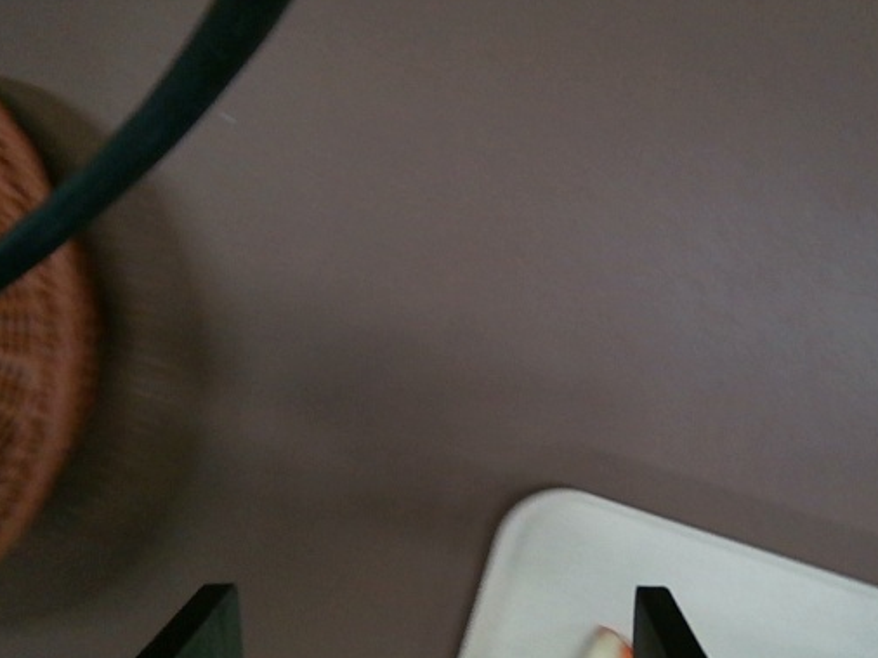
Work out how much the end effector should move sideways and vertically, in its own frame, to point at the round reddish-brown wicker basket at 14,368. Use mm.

Left: 230 mm; up: 27 mm.

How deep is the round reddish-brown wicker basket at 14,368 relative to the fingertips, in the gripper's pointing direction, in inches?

About 7.3 in.

